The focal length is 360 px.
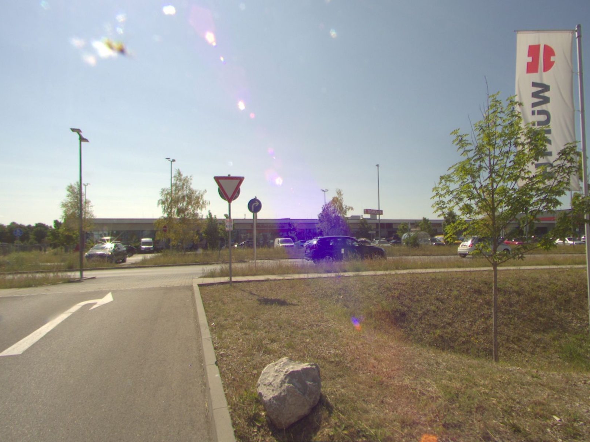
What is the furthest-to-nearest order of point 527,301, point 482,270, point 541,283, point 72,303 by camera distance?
point 482,270
point 541,283
point 527,301
point 72,303

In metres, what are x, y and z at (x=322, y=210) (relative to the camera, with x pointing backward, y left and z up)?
(-43.28, -3.35, 1.23)

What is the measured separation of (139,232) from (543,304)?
7587cm

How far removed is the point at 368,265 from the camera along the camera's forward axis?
49.0 ft

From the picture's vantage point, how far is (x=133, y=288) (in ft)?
32.5

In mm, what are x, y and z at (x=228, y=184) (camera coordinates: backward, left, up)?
(-10104, 1811, 956)

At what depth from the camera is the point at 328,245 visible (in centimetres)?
1945

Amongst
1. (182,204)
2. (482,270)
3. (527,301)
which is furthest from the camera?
(182,204)

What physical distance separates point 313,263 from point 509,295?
24.0 ft

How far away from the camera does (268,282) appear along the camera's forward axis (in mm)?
10632

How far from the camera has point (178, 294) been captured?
8688 millimetres

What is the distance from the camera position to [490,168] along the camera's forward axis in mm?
7093

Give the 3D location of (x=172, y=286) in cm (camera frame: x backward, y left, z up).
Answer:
(-1017, 337, -174)

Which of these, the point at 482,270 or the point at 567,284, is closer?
the point at 567,284

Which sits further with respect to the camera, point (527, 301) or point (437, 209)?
point (527, 301)

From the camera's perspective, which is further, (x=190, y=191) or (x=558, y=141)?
(x=190, y=191)

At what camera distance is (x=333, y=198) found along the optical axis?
3729cm

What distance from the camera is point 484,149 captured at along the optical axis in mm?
6846

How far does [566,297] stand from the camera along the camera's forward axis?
10.6 m

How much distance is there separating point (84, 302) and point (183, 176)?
2920cm

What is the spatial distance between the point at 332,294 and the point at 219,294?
2.78 m

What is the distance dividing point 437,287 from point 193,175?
98.4 feet

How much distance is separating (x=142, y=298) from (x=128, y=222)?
68446mm
